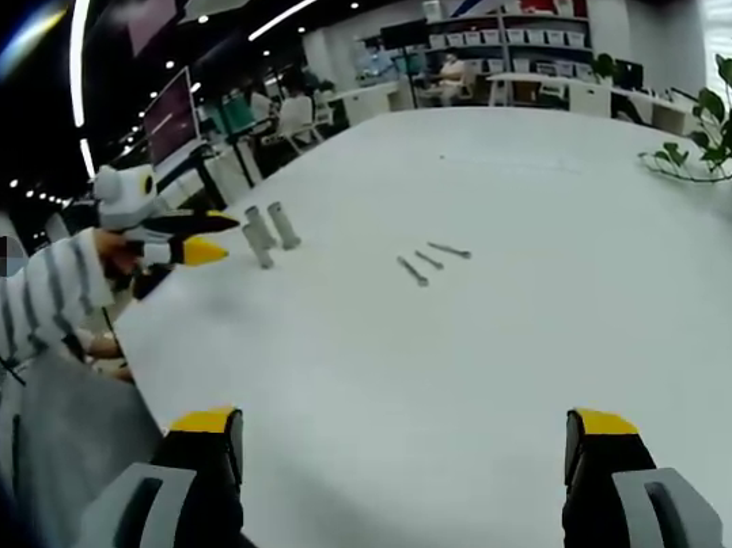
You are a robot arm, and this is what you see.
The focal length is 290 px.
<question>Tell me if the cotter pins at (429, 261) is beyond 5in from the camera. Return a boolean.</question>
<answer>True</answer>
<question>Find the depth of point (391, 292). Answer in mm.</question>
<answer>261mm</answer>
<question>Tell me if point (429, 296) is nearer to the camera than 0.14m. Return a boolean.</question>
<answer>False</answer>
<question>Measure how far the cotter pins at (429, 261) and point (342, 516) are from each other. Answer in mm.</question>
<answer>234mm</answer>
